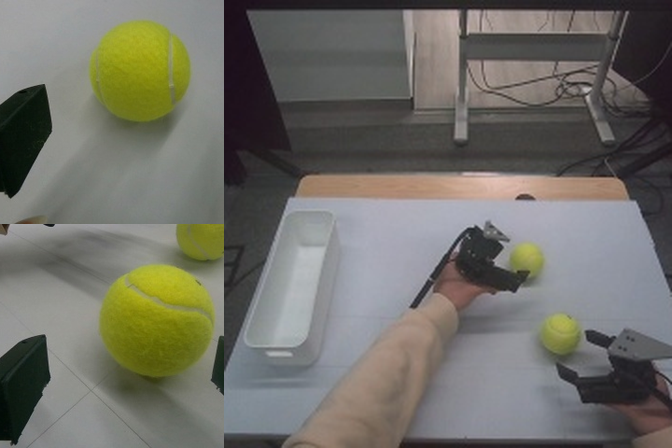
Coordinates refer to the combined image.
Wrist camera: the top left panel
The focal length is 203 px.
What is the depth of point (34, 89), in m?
0.087
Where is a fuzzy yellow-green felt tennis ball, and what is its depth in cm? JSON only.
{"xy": [140, 70], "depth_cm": 10.7}
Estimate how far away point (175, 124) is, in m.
0.159
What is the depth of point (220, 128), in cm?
16.3
